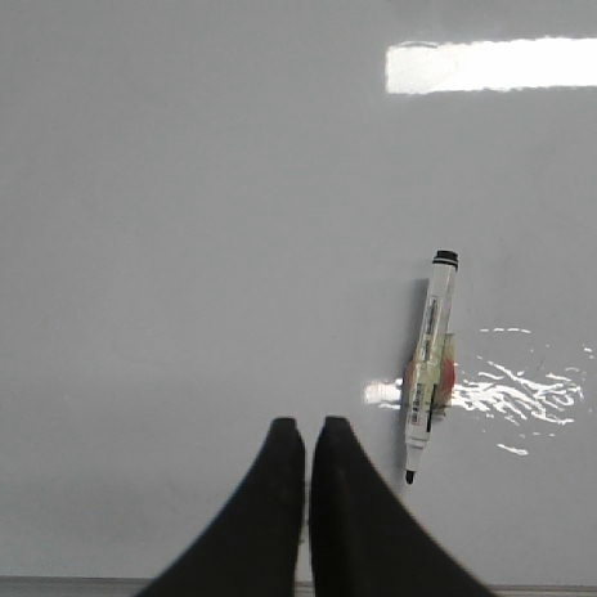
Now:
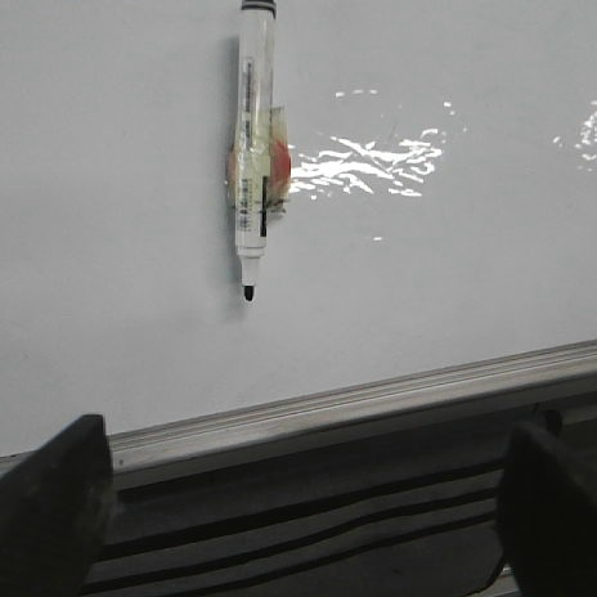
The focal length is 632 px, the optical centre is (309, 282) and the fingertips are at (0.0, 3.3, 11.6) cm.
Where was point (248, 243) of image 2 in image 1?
[415, 435]
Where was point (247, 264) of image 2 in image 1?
[412, 452]
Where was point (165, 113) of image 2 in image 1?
[366, 327]
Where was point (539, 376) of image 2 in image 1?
out of view
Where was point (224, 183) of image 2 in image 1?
[401, 385]
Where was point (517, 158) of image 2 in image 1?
out of view
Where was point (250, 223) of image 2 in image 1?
[419, 418]
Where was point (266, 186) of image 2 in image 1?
[435, 391]
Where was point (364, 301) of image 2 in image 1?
[505, 506]
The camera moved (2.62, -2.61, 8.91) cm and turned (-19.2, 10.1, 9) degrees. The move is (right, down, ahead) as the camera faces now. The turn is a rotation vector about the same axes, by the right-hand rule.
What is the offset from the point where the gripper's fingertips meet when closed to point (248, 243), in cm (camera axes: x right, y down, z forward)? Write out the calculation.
In image 1: (415, 435)
Lens distortion: small
With the camera's turn undone = (415, 435) rotated by (19.2, -10.1, -9) degrees = (306, 211)
Disparity in x = 306 - 248 = 58 px
Pixels from centre = 306 - 309 = -3 px
Depth = (focal length · move right - pixels from centre · move ahead) / disparity = (632 · 2.62 - (-3) · 8.91) / 58 = (1655.84 - (-26.73)) / 58 = 1682.57 / 58 = 29.0 cm
Right of the camera = (x - centre x) · depth / focal length = (248 - 309) · 29.0 / 632 = -2.8 cm
Down from the camera = (y - centre y) · depth / focal length = (243 - 282) · 29.0 / 632 = -1.8 cm
Offset = (right, down, depth) - fingertips = (-2.8, -1.8, 29.0) - (0.0, 3.3, 11.6) = (-2.8, -5.1, 17.4) cm
Between the fingers? no
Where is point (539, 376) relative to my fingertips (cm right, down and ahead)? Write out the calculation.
In image 1: out of view, so can't triangulate
Depth by eye ≈ 34.5 cm
Right of the camera = (x - centre x) · depth / focal length = (539 - 309) · 34.5 / 632 = 12.6 cm
Down from the camera = (y - centre y) · depth / focal length = (376 - 282) · 34.5 / 632 = 5.1 cm
Offset = (right, down, depth) - fingertips = (12.6, 5.1, 34.5) - (0.0, 3.3, 11.6) = (12.6, 1.8, 22.9) cm
Between the fingers? no
